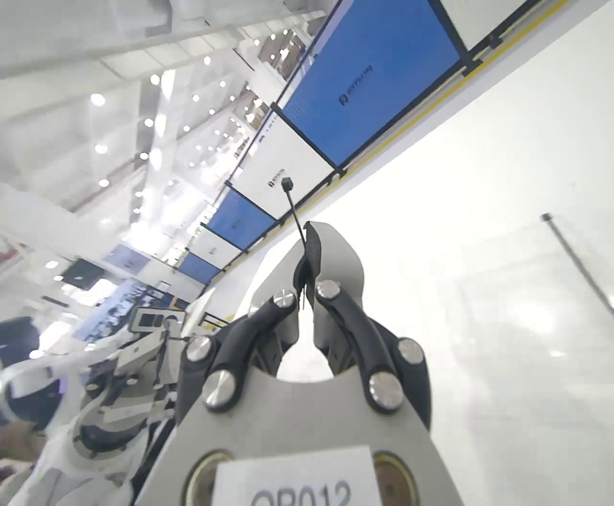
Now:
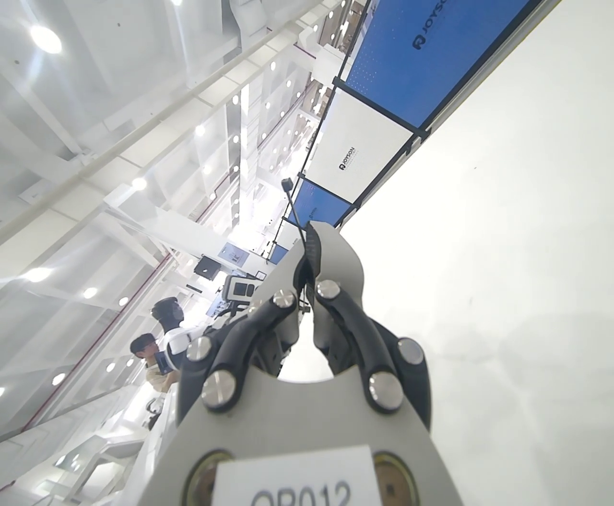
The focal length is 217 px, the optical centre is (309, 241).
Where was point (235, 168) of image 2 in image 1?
[142, 156]
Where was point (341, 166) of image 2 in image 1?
[270, 183]
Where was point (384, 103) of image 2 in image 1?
[313, 138]
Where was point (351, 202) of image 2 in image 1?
[276, 218]
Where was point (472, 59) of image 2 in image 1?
[378, 126]
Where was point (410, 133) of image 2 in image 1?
[332, 169]
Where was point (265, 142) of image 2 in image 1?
[187, 136]
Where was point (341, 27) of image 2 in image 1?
[281, 51]
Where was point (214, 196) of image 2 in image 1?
[107, 183]
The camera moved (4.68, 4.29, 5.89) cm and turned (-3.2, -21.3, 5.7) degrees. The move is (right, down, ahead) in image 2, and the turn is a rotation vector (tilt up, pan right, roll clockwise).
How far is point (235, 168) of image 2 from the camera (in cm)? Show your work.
Same point in image 1: (142, 156)
Lens distortion: small
Corrected for the turn = (142, 156) rotated by (3.2, 21.3, -5.7) degrees = (237, 169)
Parallax in x = 237 − 235 = 2 px, too small to triangulate
Depth by eye ≈ 899.7 cm
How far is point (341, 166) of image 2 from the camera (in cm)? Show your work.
Same point in image 1: (270, 183)
Lens distortion: small
Corrected for the turn = (270, 183) rotated by (3.2, 21.3, -5.7) degrees = (345, 170)
Parallax in x = 345 − 341 = 4 px, too small to triangulate
Depth by eye ≈ 299.8 cm
